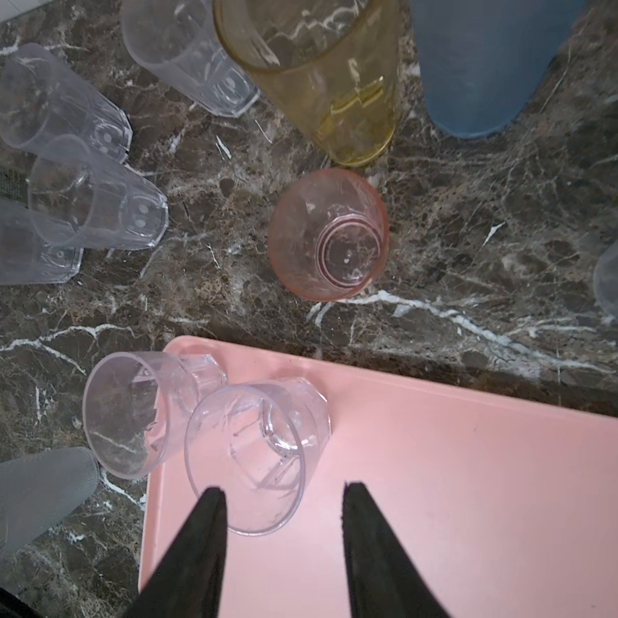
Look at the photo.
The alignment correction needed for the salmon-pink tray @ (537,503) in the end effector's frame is 165 mm to the right and 120 mm down.
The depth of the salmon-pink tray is 223 mm.
